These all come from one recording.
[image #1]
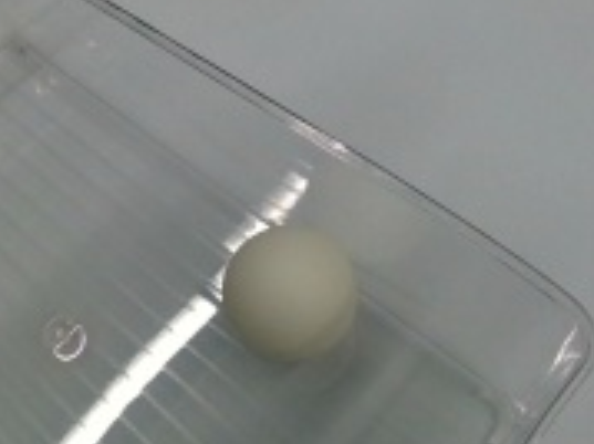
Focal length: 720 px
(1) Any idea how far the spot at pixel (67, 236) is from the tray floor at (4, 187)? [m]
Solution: 0.038
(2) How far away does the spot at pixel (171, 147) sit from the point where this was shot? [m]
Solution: 0.282
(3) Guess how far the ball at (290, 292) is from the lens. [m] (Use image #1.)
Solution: 0.220
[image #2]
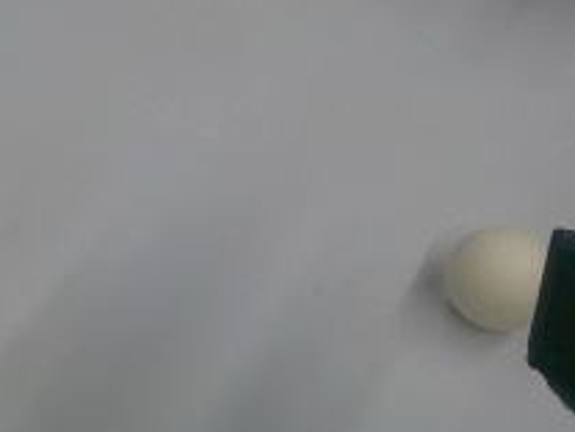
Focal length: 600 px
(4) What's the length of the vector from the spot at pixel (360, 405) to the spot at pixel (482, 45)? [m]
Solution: 0.229
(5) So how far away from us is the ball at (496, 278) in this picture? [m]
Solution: 0.236
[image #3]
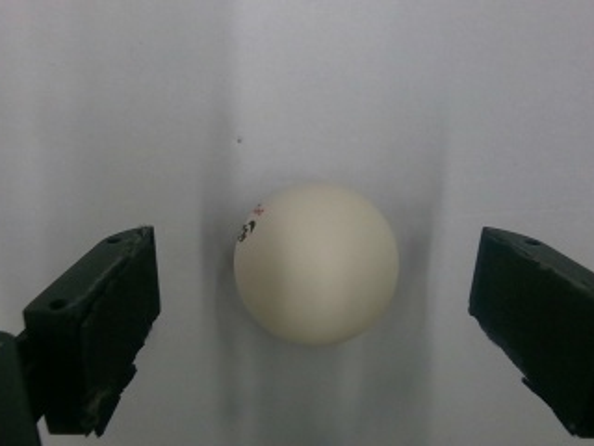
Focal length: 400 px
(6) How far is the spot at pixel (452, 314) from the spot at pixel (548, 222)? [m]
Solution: 0.040
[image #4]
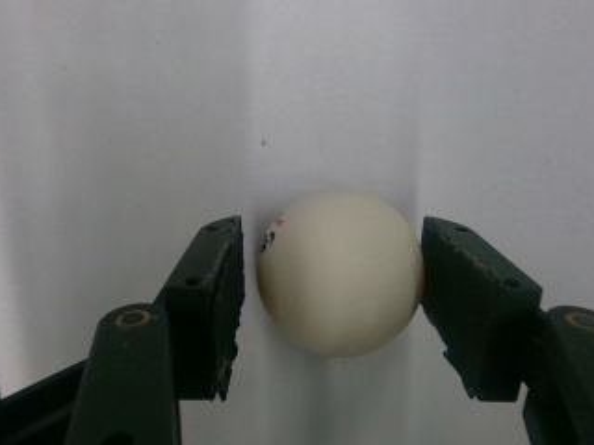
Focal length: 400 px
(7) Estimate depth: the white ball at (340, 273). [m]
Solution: 0.077
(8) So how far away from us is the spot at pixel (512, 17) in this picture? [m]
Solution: 0.108
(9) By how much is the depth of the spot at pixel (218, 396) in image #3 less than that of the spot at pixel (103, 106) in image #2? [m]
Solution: 0.202
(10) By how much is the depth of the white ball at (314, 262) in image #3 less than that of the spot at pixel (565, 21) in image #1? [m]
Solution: 0.204
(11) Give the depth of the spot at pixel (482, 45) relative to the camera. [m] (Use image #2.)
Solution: 0.368
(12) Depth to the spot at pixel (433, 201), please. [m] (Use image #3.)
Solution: 0.124
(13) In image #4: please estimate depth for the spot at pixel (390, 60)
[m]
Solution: 0.111
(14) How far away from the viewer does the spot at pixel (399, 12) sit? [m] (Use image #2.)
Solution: 0.386
